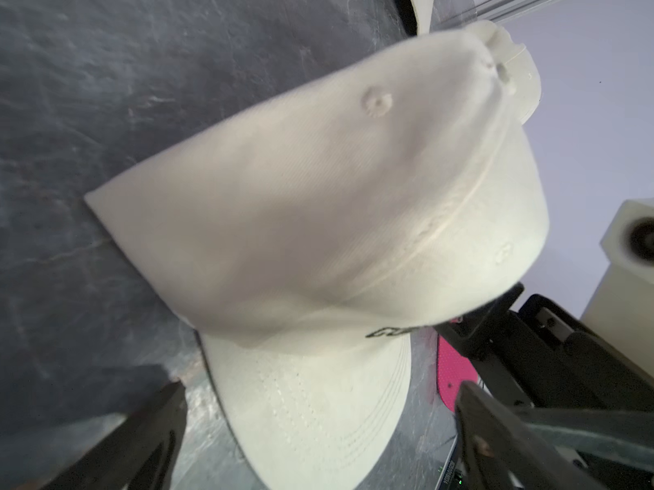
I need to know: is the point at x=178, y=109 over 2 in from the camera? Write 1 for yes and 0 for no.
1

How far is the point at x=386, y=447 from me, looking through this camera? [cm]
approx. 23.5 cm

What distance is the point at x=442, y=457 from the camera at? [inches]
approx. 14.7 in

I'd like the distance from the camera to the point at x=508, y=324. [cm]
approx. 18.4 cm

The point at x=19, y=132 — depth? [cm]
approx. 6.4 cm

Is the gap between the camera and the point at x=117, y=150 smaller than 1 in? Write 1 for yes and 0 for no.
0

